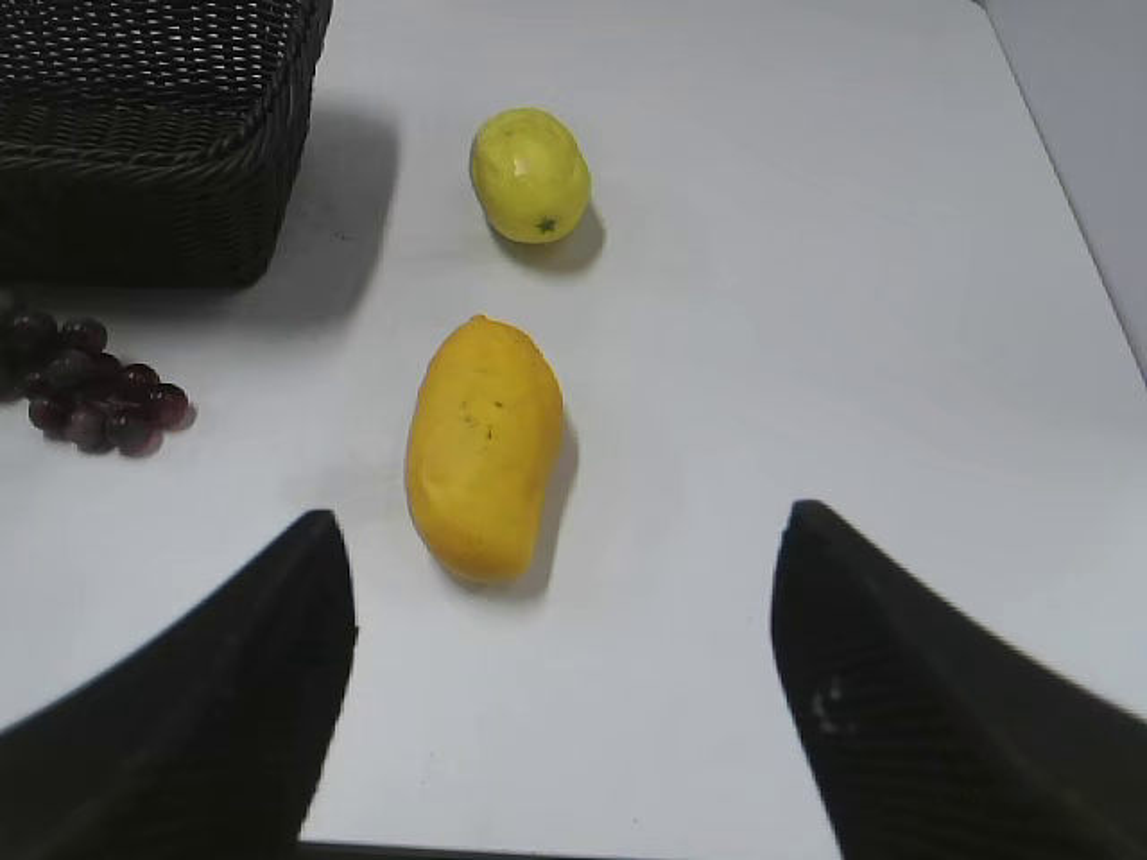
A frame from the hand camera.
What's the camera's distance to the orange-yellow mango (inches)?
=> 12.4 inches
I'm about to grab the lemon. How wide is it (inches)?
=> 2.2 inches
